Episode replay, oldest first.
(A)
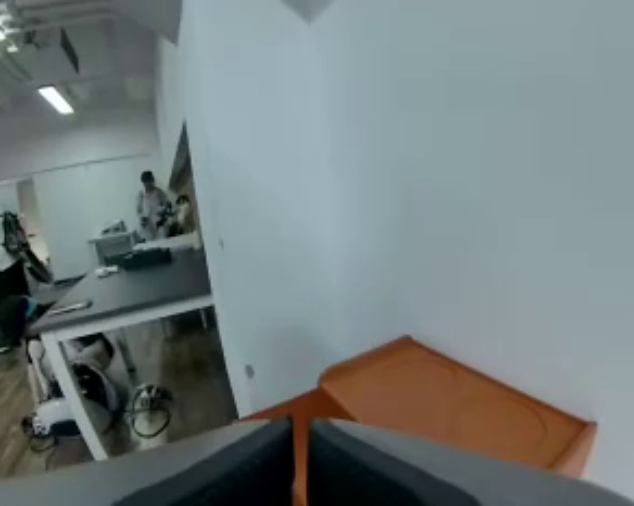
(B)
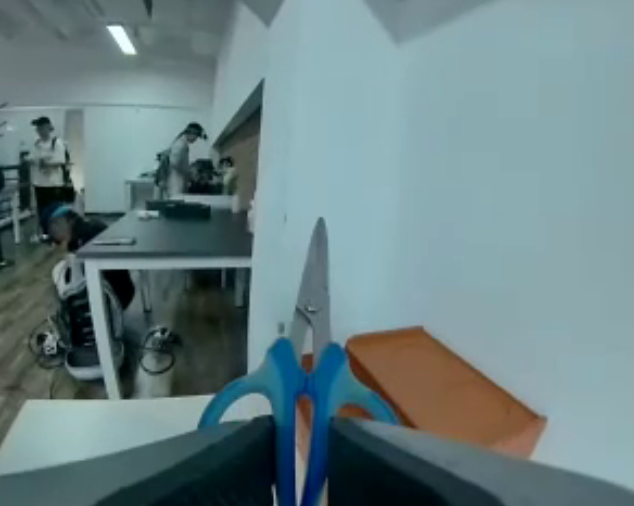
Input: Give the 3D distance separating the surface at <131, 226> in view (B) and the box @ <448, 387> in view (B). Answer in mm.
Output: Around 1657 mm.
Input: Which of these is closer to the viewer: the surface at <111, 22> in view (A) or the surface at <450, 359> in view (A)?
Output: The surface at <450, 359> in view (A).
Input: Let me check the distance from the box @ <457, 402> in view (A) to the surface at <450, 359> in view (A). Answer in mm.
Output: Around 80 mm.
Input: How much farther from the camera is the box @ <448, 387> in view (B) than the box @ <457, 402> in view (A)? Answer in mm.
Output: 93 mm.
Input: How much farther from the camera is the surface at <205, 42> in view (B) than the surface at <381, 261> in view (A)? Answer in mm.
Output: 3916 mm.
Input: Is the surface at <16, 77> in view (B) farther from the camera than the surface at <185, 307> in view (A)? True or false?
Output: True.
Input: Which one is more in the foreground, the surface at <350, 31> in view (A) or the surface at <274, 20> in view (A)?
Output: The surface at <350, 31> in view (A).
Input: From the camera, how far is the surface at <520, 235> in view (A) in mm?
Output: Around 273 mm.
